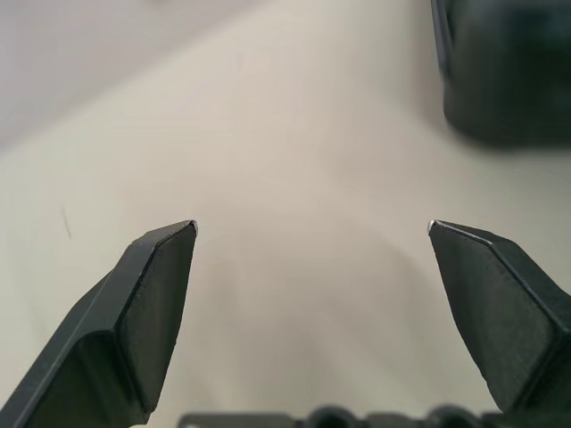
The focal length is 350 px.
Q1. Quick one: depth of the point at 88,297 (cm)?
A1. 6.4 centimeters

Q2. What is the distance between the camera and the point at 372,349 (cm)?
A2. 11.4 centimeters

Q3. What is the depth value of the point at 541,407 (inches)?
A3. 2.4 inches

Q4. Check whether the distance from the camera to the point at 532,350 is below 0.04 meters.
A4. no

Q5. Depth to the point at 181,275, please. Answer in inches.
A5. 3.5 inches

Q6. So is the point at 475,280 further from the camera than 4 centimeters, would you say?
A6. yes

